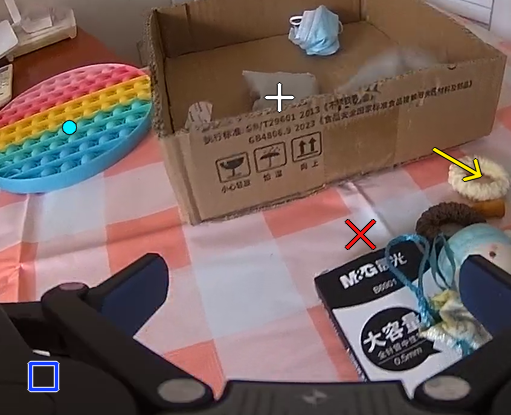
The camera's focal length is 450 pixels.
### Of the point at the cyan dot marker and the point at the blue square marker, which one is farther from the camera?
The point at the cyan dot marker

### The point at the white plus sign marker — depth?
About 13.5 inches

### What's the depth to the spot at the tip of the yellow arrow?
About 12.1 inches

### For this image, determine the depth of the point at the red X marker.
About 11.4 inches

